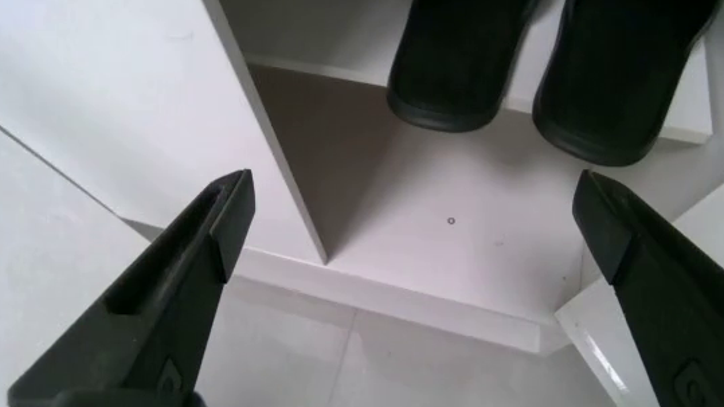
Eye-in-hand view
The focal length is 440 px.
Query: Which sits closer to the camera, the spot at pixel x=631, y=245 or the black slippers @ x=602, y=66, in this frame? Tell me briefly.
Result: The spot at pixel x=631, y=245, by the look of it.
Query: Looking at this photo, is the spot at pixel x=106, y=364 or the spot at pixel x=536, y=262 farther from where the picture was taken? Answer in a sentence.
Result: The more distant is the spot at pixel x=536, y=262.
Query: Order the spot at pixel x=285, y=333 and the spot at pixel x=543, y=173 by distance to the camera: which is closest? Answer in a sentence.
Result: The spot at pixel x=543, y=173 is nearer.
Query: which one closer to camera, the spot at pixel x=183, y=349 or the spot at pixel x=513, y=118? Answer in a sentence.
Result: I'd say the spot at pixel x=183, y=349.
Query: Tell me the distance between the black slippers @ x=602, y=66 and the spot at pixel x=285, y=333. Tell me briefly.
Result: About 50.5 centimeters, straight-line.
